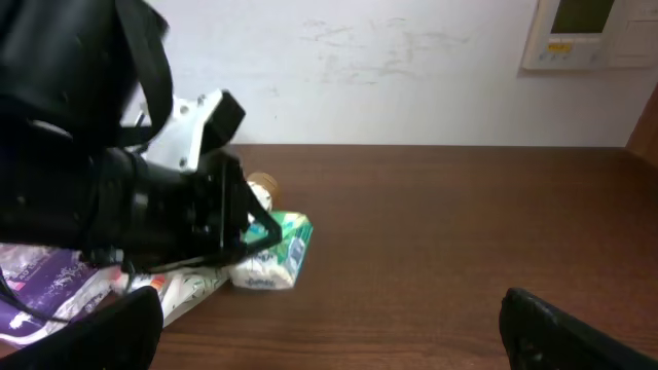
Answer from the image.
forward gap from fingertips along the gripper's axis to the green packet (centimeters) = 16.8
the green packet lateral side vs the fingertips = left
